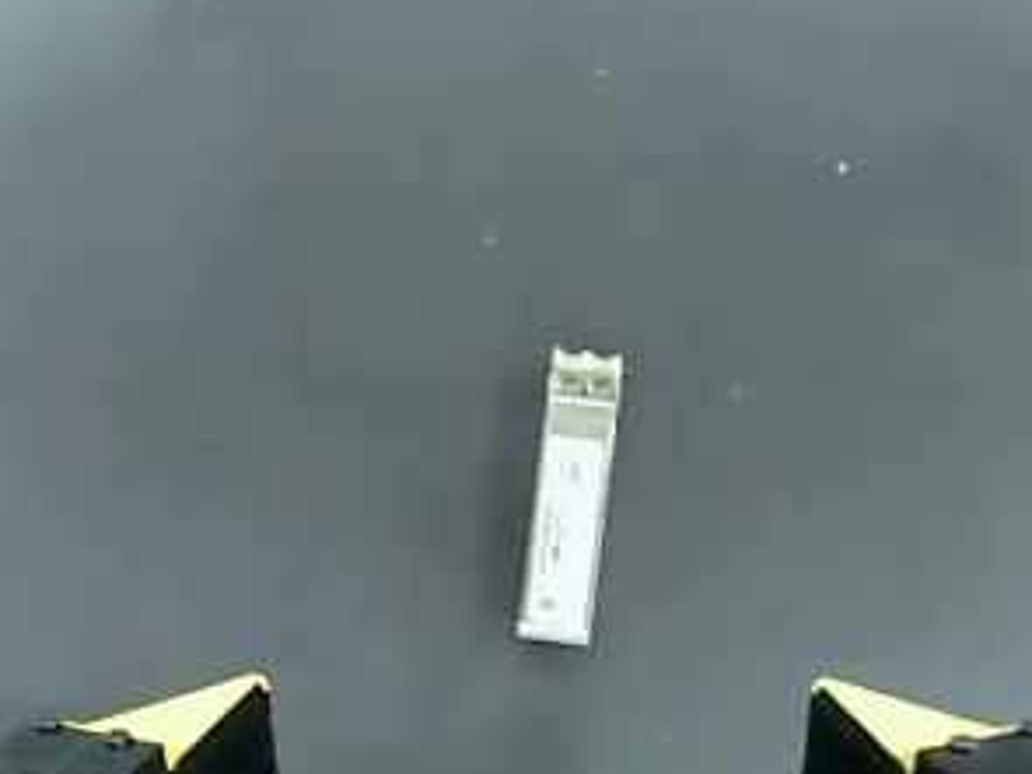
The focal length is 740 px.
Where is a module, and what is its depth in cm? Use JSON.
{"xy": [571, 492], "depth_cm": 13.8}
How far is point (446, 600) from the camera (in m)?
0.143
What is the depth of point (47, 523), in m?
0.152
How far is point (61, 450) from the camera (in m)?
0.155
